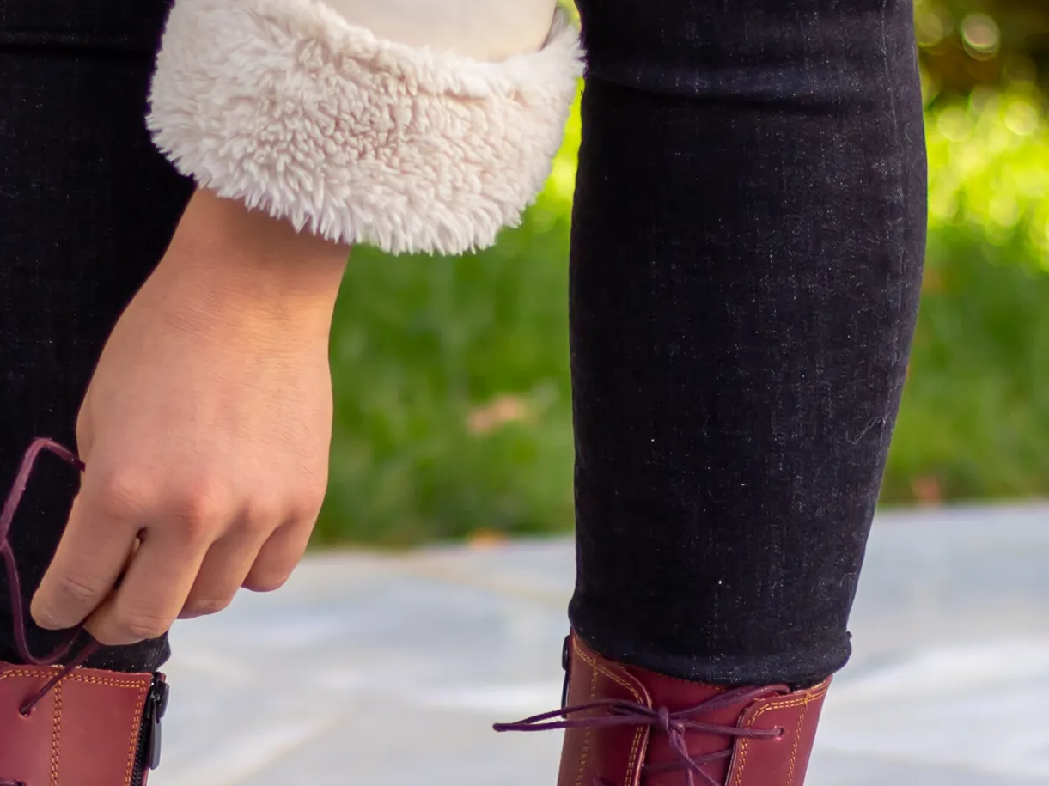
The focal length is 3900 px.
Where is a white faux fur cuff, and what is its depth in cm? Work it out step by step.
Pixel: (348, 112)
Opposite edges: (162, 50), (544, 177)
Apparent size = √((544 - 162)² + (177 - 50)²) = 403 px
Real size ≈ 13.8 cm
Distance from the camera = focal length · real size / apparent size = 3900 · 13.8 / 403 = 133.5 cm
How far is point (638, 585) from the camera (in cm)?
150.8
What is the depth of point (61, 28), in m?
1.501
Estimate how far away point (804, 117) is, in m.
1.452
